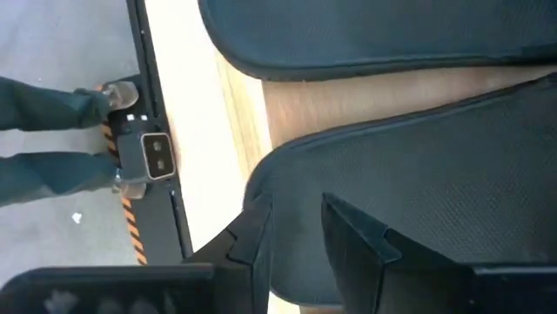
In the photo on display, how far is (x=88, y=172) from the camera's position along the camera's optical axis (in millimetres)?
966

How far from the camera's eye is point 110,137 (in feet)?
3.874

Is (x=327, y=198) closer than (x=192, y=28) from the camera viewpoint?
Yes

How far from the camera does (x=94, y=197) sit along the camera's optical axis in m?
1.256

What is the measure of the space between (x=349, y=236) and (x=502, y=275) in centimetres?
4.5

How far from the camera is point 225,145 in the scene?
11.60 inches

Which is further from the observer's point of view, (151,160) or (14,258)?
(14,258)

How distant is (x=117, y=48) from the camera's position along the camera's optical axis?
3.813 ft

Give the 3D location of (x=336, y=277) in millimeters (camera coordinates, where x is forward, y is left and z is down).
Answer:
(91, -19, 39)

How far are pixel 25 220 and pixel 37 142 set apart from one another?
15.85 inches

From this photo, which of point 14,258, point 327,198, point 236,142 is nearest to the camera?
point 327,198

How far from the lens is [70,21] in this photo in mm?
1176

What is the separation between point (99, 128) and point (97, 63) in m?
0.276

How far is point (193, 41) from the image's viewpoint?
29.0cm

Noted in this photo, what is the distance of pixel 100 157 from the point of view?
1.059 meters

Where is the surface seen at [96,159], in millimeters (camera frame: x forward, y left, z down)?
(1033, 661, 14)

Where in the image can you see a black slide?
(418,174)

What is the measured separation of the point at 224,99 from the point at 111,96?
1039 mm
